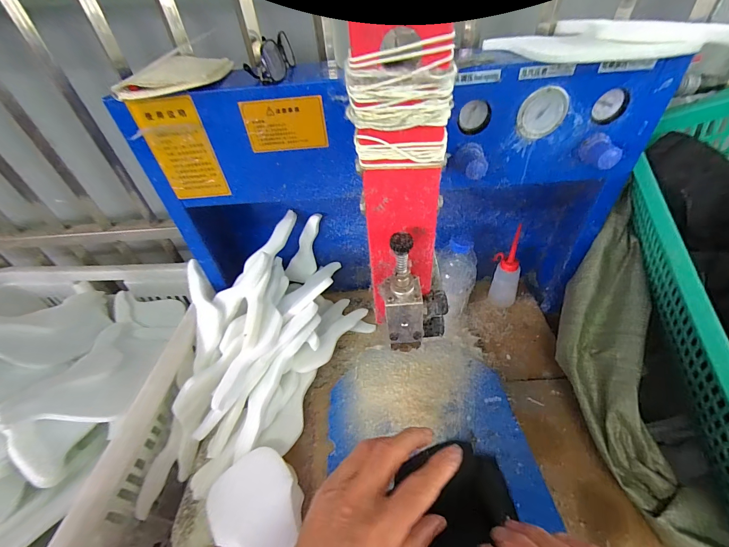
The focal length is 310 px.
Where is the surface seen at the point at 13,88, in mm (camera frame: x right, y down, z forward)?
(-568, -300, 505)

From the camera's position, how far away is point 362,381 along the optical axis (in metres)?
0.557

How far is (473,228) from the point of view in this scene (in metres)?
0.621

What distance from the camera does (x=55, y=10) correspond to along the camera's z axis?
1.461 ft

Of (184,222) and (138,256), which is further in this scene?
(138,256)

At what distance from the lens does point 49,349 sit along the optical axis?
58.5cm

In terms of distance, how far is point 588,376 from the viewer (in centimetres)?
45.8

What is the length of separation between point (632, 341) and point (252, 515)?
0.563m

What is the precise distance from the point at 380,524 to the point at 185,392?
0.388 metres

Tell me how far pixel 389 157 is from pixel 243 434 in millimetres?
451

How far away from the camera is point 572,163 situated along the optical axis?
1.382ft

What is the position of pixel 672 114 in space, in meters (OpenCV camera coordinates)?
(0.469, -0.242, 0.474)

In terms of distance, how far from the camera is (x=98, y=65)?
503 millimetres

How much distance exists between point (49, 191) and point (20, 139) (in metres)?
0.104

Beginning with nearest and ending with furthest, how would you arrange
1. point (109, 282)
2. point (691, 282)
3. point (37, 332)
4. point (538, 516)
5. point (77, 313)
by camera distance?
1. point (691, 282)
2. point (538, 516)
3. point (37, 332)
4. point (77, 313)
5. point (109, 282)

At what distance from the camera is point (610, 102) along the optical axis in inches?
15.17

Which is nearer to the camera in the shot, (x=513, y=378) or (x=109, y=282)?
(x=513, y=378)

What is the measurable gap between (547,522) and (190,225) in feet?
2.141

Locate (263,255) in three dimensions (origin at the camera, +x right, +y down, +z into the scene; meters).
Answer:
(-0.173, -0.031, 0.531)

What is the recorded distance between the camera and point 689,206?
431 mm

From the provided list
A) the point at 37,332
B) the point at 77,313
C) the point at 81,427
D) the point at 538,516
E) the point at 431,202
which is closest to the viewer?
the point at 431,202

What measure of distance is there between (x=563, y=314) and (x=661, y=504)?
252mm

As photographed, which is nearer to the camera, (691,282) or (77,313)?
(691,282)
